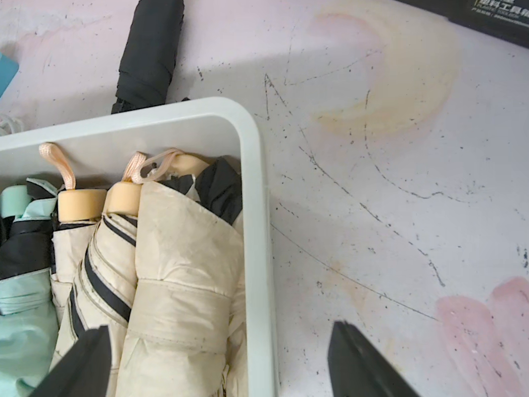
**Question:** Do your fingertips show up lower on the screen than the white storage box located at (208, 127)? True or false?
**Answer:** true

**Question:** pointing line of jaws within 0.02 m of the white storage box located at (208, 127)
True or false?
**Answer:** true

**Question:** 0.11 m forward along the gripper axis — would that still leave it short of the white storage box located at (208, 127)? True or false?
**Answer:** true

